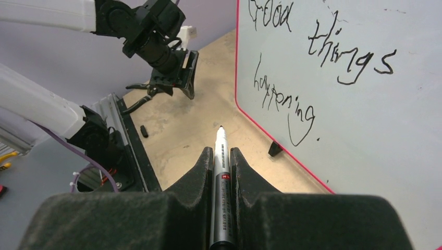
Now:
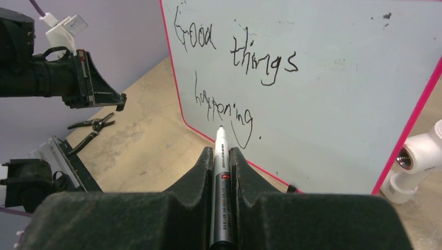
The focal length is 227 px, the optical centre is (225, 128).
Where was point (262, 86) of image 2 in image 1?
[338, 83]
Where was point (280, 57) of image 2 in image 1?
[372, 53]
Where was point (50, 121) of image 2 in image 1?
[112, 78]
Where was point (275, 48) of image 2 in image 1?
[369, 42]
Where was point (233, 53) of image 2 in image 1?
[311, 40]
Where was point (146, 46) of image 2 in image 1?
[211, 17]
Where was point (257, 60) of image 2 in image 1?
[340, 52]
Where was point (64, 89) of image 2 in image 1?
moved
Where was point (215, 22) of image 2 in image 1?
[298, 1]
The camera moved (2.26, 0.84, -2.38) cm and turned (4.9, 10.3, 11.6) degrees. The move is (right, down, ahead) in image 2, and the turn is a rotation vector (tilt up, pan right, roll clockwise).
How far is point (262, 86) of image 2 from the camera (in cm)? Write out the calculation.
In image 1: (338, 83)
Lens distortion: small
Corrected for the turn = (338, 83) rotated by (-4.9, -10.3, -11.6) degrees = (281, 89)
Shift in x = 281 - 262 = 19 px
Pixels from centre = 281 - 225 = 56 px
Depth = (focal length * move right - pixels from centre * move ahead) / shift = (227 * 2.26 - 56 * (-2.38)) / 19 = (513.02 - (-133.28)) / 19 = 646.3 / 19 = 34.0 cm
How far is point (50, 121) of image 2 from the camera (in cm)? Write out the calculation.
In image 1: (112, 78)
Lens distortion: small
Corrected for the turn = (112, 78) rotated by (-4.9, -10.3, -11.6) degrees = (50, 124)
Shift in y = 124 - 121 = 3 px, too small to triangulate
Depth by eye ≈ 67.6 cm
